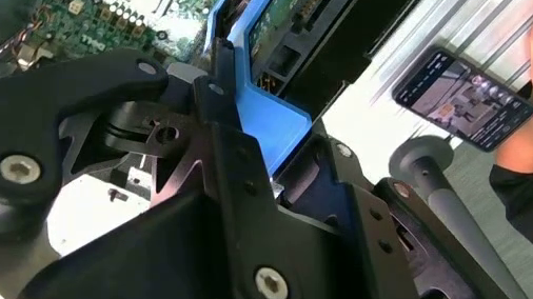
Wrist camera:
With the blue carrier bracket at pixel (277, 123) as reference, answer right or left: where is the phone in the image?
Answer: right
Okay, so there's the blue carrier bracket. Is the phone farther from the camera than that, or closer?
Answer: farther
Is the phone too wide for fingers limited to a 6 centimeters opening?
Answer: yes
